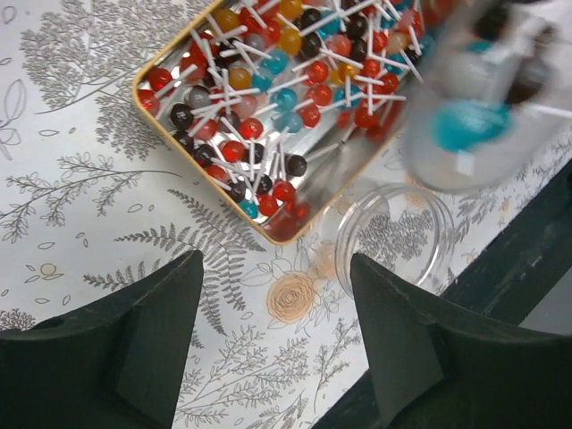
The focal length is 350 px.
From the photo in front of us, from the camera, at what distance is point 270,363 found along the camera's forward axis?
271 millimetres

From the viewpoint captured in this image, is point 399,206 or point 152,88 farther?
point 399,206

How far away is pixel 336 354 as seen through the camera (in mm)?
295

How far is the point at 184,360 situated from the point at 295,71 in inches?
7.23

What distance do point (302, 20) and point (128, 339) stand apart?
0.681ft

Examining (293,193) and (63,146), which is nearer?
(63,146)

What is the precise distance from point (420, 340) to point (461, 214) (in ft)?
0.903

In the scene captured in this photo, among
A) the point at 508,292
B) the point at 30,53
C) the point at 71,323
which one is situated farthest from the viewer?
the point at 508,292

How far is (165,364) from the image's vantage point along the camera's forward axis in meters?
0.106

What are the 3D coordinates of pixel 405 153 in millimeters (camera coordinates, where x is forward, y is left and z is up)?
(277, -100, 51)

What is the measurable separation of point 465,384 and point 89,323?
74mm

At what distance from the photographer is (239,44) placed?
0.184 meters

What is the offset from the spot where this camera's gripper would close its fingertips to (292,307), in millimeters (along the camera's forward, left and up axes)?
(119, -12, -50)

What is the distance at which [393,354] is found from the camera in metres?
0.097

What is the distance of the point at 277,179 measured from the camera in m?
0.236

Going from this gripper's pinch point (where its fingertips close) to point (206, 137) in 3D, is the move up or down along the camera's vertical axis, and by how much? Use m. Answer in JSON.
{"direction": "up", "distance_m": 0.065}

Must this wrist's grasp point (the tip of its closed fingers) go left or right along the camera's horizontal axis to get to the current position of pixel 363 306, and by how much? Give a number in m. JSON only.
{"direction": "right", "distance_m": 0.033}

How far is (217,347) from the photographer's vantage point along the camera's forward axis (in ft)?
0.823

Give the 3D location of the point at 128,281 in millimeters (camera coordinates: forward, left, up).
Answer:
(217, 94, -39)

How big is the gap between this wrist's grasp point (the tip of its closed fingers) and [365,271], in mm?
39

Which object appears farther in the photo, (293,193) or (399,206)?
(399,206)

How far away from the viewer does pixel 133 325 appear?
82 mm

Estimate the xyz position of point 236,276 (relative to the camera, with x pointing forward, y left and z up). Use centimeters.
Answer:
(24.5, 3.0, -4.1)

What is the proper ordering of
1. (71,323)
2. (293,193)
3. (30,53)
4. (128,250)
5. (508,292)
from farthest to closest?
(508,292) → (293,193) → (128,250) → (30,53) → (71,323)

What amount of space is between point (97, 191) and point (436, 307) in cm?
18.6

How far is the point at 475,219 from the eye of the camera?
1.071ft
